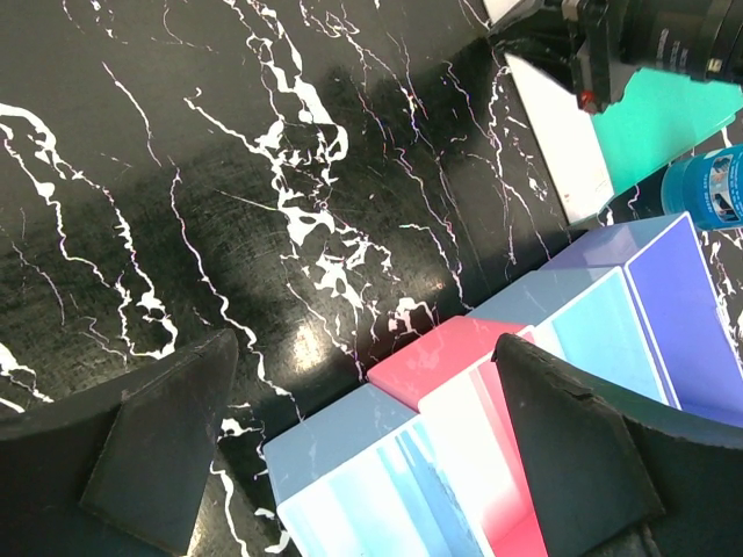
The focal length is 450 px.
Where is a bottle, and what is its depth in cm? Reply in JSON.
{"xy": [702, 185], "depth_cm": 35.0}
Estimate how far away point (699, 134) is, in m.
0.400
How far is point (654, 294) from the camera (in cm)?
32.9
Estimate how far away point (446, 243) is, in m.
0.297
